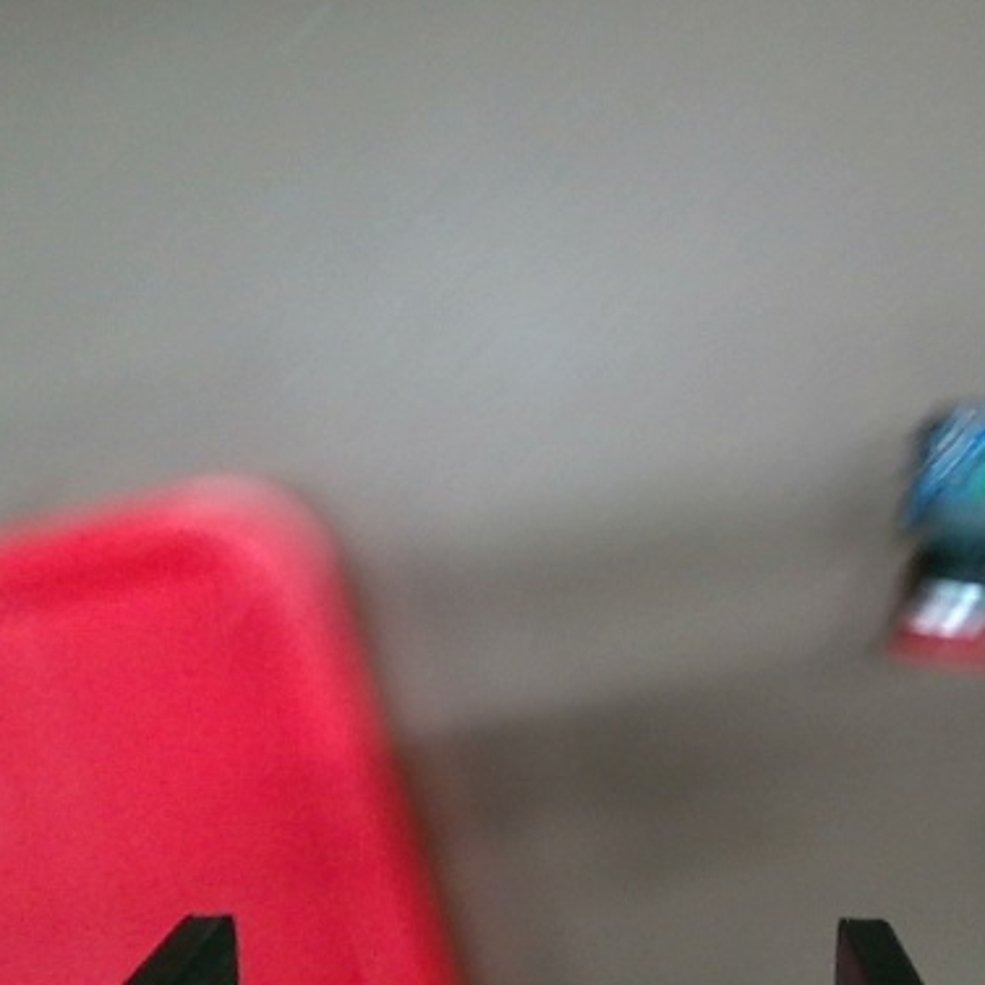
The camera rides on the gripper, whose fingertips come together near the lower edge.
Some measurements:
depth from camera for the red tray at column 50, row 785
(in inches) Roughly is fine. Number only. 14
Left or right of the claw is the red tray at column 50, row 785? left
